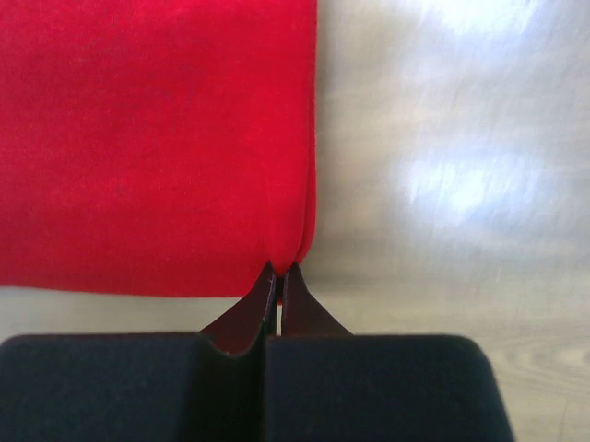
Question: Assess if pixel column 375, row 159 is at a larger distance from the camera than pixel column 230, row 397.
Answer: Yes

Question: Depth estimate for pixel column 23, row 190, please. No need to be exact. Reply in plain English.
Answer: The z-distance from the camera to pixel column 23, row 190 is 15 cm.

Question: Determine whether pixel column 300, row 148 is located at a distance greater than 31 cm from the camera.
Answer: No

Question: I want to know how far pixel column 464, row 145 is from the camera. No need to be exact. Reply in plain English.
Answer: Along the camera's viewing axis, pixel column 464, row 145 is 12 cm out.

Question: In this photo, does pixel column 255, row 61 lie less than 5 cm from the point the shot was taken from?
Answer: No

